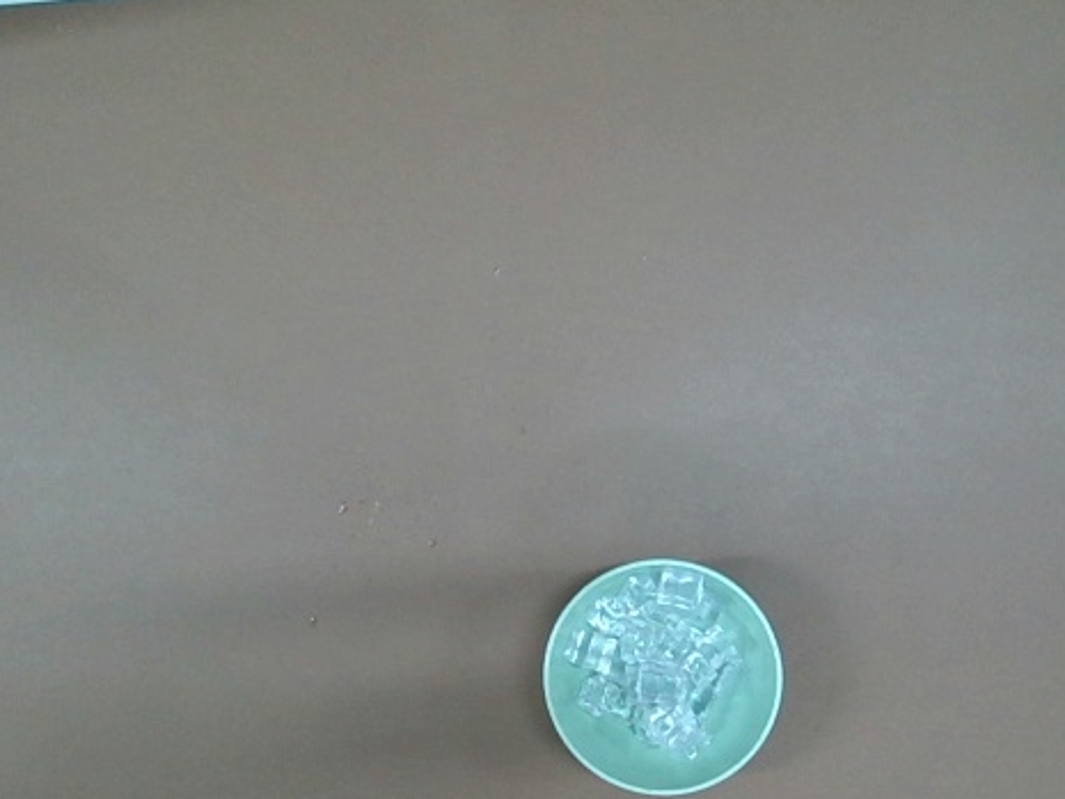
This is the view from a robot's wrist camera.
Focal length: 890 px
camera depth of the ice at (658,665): 52.4 centimetres
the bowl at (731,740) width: 13.6 centimetres
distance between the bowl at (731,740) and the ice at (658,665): 6.1 centimetres
